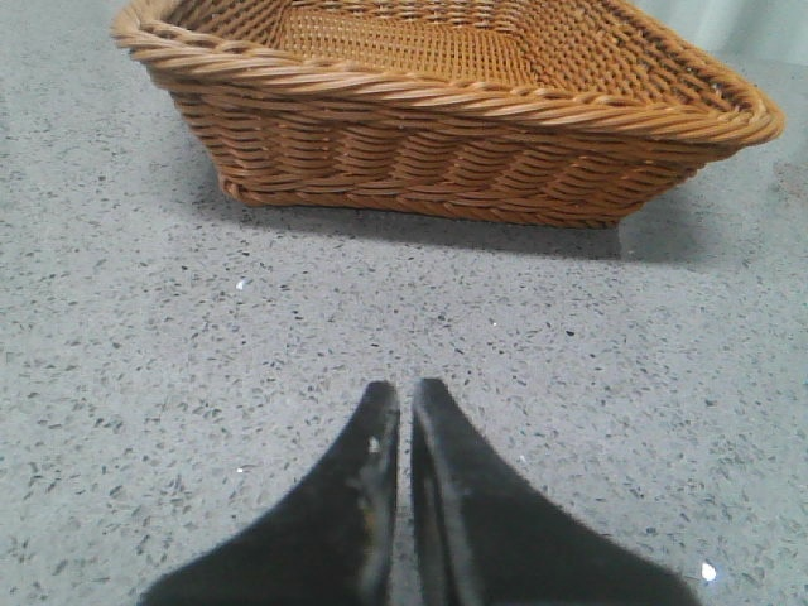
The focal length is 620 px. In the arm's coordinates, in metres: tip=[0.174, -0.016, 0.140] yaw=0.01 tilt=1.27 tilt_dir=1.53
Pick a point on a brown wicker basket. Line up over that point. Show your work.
Brown wicker basket: at (443, 114)
Spot straight below the gripper: (370, 558)
Offset right in the picture ≈ 0.010 m
Offset up in the picture ≈ 0.121 m
Picture right, in the arm's axes = (cos(yaw), sin(yaw)) = (cos(0.01), sin(0.01)) = (1.000, 0.010)
Picture up, in the arm's axes = (-sin(yaw), cos(yaw)) = (-0.010, 1.000)
Move = offset right * picture right + offset up * picture up = 0.010 * (1.000, 0.010) + 0.121 * (-0.010, 1.000) = (0.009, 0.121) m
New position = tip + move = (0.174, -0.016) + (0.009, 0.121) = (0.183, 0.105) m
Length of the move = sqrt(0.009^2 + 0.121^2) = 0.121 m
Already lined up (within 0.02 m)? 0.121 >= 0.02, so no
